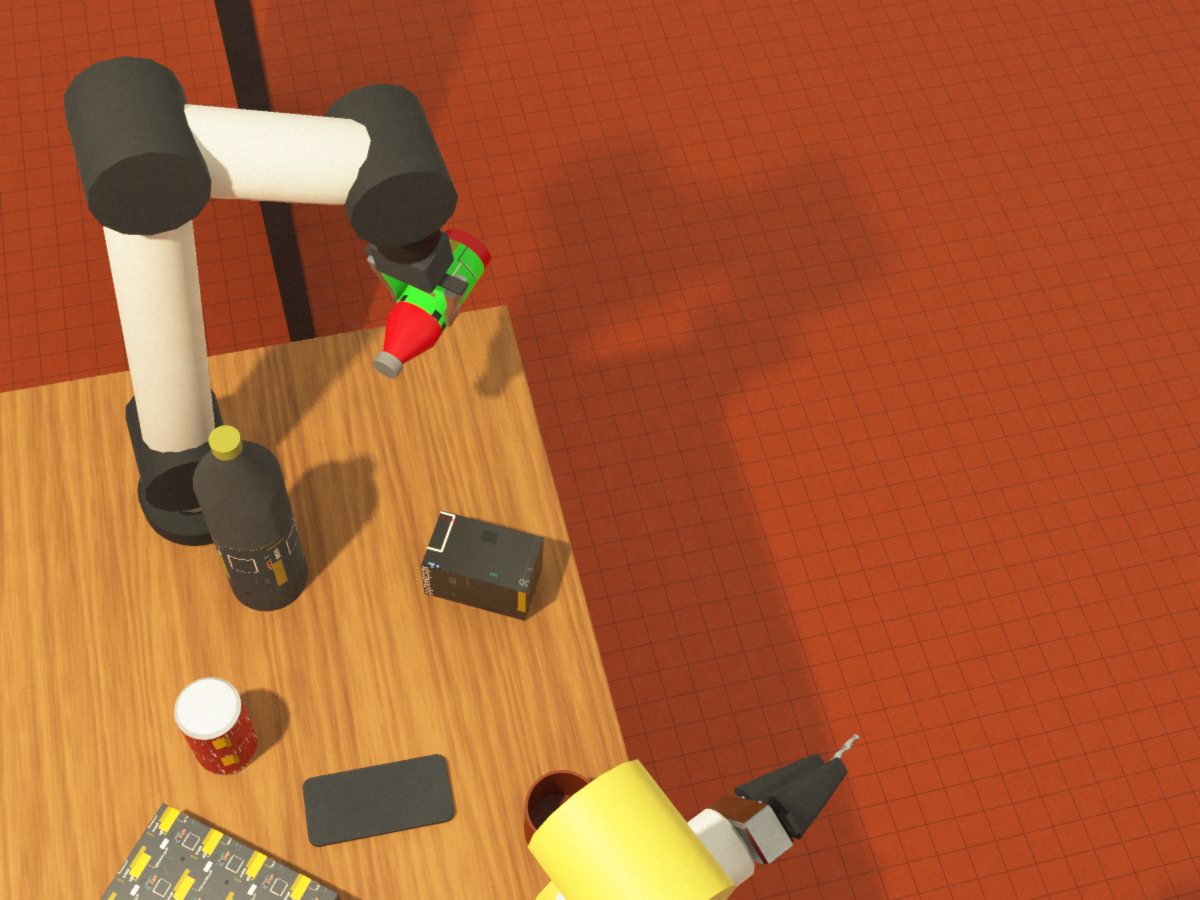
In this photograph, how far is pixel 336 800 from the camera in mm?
1577

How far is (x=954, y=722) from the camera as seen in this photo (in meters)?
2.596

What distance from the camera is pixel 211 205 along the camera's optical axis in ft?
10.079

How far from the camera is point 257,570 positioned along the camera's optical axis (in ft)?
5.236

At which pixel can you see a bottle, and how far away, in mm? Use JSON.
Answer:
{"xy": [251, 521], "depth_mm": 1503}

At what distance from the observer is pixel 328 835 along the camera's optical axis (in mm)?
1558

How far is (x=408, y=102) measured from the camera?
1363 mm

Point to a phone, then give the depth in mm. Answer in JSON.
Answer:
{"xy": [377, 800], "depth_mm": 1579}

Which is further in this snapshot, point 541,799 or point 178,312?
point 541,799

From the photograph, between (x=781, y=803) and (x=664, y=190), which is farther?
(x=664, y=190)

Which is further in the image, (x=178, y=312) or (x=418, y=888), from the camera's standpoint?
(x=418, y=888)

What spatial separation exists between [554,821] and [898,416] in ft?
6.680

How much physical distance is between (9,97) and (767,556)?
1.886 metres

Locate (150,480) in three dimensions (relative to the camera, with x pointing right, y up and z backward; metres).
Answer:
(-0.479, -0.033, -1.592)

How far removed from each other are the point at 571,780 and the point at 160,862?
1.373ft

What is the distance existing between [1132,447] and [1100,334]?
0.868 feet

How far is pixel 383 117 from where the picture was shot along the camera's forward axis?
1338 millimetres

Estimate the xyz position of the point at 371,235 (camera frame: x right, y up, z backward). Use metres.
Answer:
(-0.208, 0.196, -1.363)

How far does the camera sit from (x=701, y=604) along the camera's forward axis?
8.800 ft
